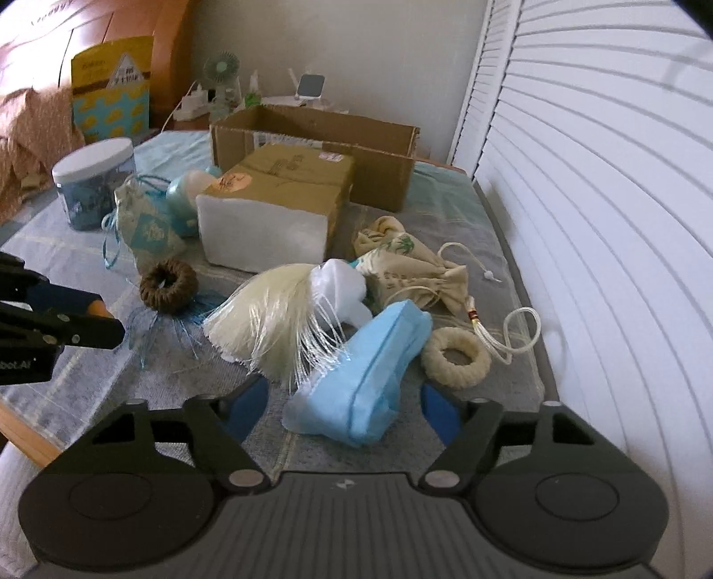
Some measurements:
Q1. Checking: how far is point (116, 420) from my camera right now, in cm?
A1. Roughly 6.8 cm from the viewpoint.

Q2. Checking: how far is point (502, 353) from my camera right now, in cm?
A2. Roughly 21.3 cm from the viewpoint.

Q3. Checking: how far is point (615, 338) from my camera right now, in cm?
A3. Roughly 14.7 cm from the viewpoint.

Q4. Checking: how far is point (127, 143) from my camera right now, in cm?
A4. Roughly 26.8 cm from the viewpoint.

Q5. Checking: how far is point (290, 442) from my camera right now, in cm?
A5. Roughly 15.2 cm from the viewpoint.

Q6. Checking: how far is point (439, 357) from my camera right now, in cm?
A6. Roughly 18.4 cm from the viewpoint.

